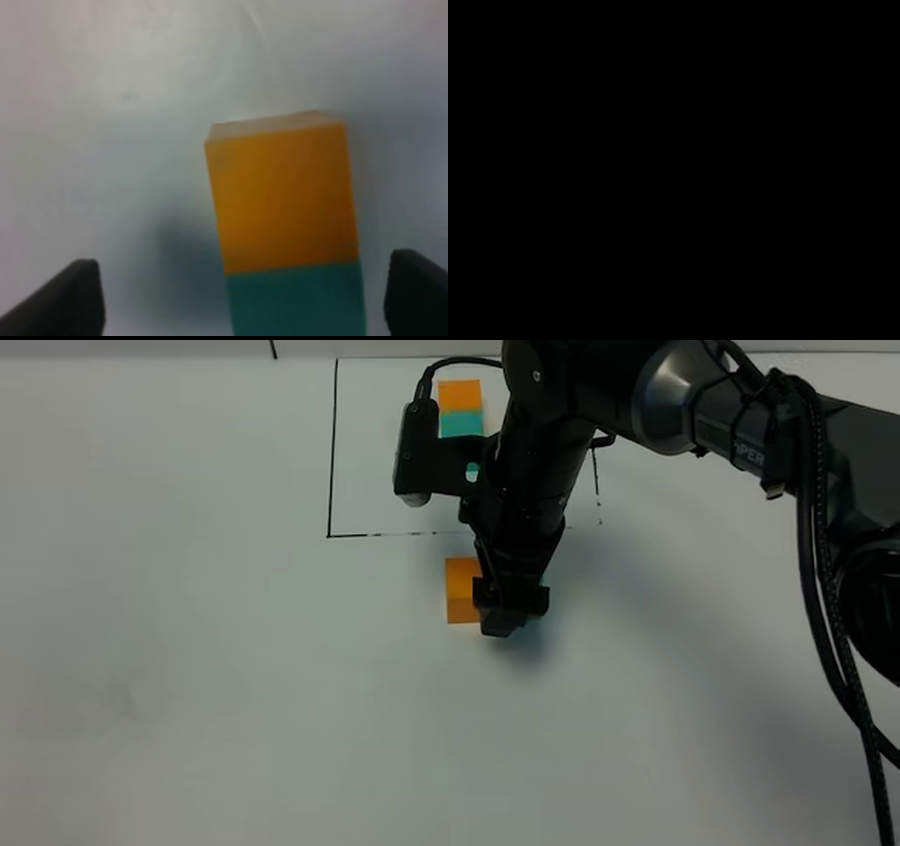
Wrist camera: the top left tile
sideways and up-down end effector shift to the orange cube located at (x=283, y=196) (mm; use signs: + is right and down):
(+11, -26)
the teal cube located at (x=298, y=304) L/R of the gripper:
right
